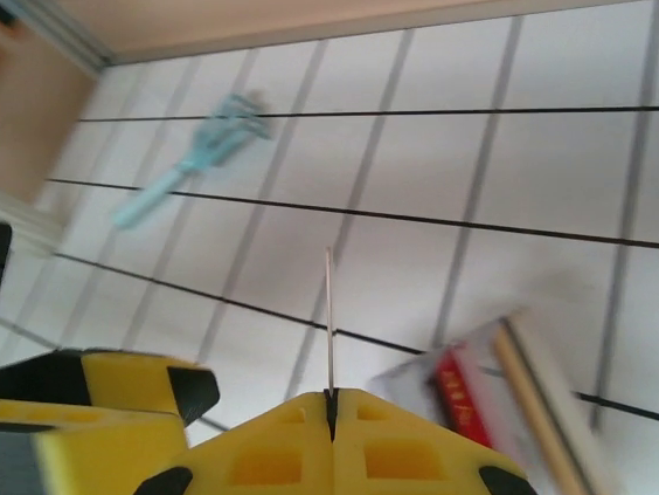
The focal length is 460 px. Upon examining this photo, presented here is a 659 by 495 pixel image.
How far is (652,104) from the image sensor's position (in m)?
0.315

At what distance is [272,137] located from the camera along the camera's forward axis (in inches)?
18.74

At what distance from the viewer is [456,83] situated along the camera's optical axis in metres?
0.396

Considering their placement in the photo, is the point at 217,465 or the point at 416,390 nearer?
the point at 217,465

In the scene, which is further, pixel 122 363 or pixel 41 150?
pixel 41 150

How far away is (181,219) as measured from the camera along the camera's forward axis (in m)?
0.492

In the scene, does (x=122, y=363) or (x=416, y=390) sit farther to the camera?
(x=416, y=390)

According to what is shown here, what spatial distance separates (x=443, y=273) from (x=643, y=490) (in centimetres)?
16.6

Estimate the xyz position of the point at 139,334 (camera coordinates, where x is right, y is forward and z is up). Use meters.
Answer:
(-0.189, 0.454, -0.086)

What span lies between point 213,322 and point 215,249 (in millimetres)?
74

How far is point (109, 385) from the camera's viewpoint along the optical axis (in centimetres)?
20.3

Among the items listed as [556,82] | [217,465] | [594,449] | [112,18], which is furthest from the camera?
[112,18]

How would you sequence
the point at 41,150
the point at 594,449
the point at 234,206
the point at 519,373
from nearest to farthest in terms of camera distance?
the point at 594,449 < the point at 519,373 < the point at 234,206 < the point at 41,150

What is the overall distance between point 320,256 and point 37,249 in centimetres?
39.9

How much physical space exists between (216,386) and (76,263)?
0.427 meters

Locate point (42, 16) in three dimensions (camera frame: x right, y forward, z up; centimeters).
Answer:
(-42.0, 66.4, 33.7)

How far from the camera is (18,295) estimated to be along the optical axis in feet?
1.899

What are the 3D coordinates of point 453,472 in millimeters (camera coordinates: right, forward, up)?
(17, 62, -30)

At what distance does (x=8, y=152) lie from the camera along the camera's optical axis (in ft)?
2.178

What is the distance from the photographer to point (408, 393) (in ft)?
0.849

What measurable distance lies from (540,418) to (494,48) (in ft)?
1.009

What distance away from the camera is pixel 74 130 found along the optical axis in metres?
0.682
